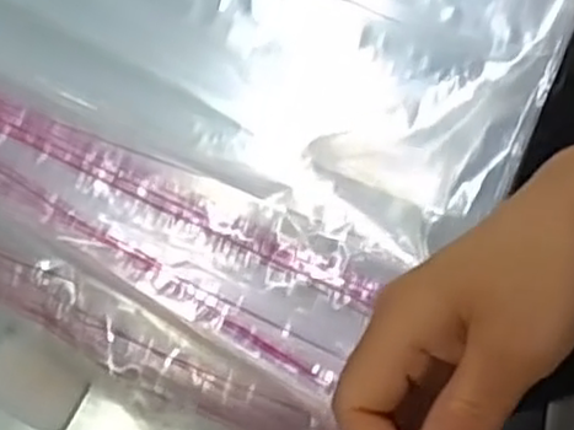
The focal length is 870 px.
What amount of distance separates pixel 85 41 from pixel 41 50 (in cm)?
2.2

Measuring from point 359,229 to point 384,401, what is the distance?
0.367ft

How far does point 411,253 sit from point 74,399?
17.2cm

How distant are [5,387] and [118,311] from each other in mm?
78

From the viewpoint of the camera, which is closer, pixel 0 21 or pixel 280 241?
pixel 280 241

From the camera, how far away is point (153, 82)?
0.42 m

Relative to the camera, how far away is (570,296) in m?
0.29

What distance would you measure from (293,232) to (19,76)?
15.8cm

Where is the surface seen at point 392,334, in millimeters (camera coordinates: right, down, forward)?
(36, 40, 296)

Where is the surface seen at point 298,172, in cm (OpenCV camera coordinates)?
(0.5, -2.0, 40.4)

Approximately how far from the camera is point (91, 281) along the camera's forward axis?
39.7cm

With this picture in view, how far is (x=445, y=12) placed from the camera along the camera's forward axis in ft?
1.38

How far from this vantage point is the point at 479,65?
411mm

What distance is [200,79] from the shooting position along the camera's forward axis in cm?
42.3

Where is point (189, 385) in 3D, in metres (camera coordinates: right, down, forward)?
(-0.043, 0.076, 0.398)

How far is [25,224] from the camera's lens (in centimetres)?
39.8

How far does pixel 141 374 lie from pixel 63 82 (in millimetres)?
145

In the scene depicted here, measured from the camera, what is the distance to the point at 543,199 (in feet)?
1.03

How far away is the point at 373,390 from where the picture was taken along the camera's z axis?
0.30 m

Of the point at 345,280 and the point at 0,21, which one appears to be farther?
the point at 0,21
